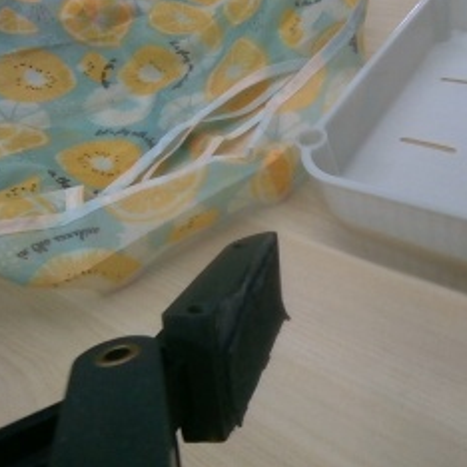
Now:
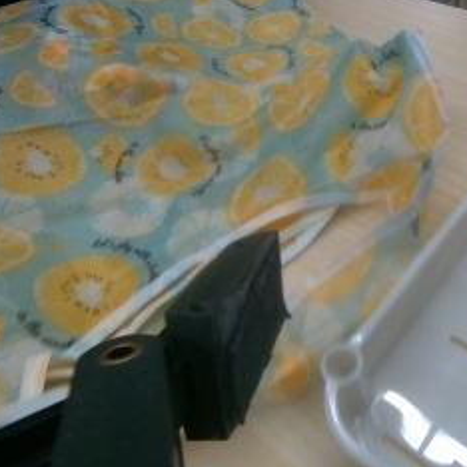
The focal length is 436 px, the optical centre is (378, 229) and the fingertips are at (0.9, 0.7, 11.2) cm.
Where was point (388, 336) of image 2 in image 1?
[348, 131]
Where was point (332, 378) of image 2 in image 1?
[305, 146]
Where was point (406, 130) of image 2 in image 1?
out of view
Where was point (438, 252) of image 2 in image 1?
[377, 66]
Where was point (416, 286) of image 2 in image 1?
[363, 90]
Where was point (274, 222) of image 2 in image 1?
[245, 90]
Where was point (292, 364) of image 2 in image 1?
[274, 154]
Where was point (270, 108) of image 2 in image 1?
[225, 7]
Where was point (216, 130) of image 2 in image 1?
[183, 36]
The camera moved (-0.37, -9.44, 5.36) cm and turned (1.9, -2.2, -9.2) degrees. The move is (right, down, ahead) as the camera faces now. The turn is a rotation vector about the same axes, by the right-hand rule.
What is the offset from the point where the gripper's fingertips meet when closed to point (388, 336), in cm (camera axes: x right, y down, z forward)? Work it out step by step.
Same point in image 1: (348, 131)
Lens distortion: small
Corrected for the turn = (348, 131) rotated by (-1.9, 2.2, 9.2) degrees = (380, 144)
Parallax in y = 144 − 336 = -192 px
Pixels from centre = 144 − 229 = -85 px
Depth = (focal length × move down − pixels from centre × move ahead) ÷ parallax = (436 × (-9.44) − (-85) × 5.36) ÷ (-192) = (-4115.84 − (-455.6)) ÷ (-192) = -3660.24 ÷ (-192) = 19.1 cm
Right of the camera = (x − centre x) × depth ÷ focal length = (388 − 378) × 19.1 ÷ 436 = 0.4 cm
Down from the camera = (y − centre y) × depth ÷ focal length = (336 − 229) × 19.1 ÷ 436 = 4.7 cm
From the fingertips = (right, down, depth) − fingertips = (0.4, 4.7, 19.1) − (0.9, 0.7, 11.2) = (-0.5, 4.0, 7.9) cm
Would the fingertips close on that exact spot? no
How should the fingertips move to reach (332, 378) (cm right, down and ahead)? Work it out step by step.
Same point in image 1: (305, 146)
Lens distortion: small
Corrected for the turn = (305, 146) rotated by (-1.9, 2.2, 9.2) degrees = (335, 152)
Parallax in y = 152 − 378 = -226 px
Pixels from centre = 152 − 229 = -77 px
Depth = (focal length × move down − pixels from centre × move ahead) ÷ parallax = (436 × (-9.44) − (-77) × 5.36) ÷ (-226) = (-4115.84 − (-412.72)) ÷ (-226) = -3703.12 ÷ (-226) = 16.4 cm
Right of the camera = (x − centre x) × depth ÷ focal length = (332 − 378) × 16.4 ÷ 436 = -1.7 cm
Down from the camera = (y − centre y) × depth ÷ focal length = (378 − 229) × 16.4 ÷ 436 = 5.6 cm
From the fingertips = (right, down, depth) − fingertips = (-1.7, 5.6, 16.4) − (0.9, 0.7, 11.2) = (-2.6, 4.9, 5.2) cm
Would the fingertips close on that exact spot? no
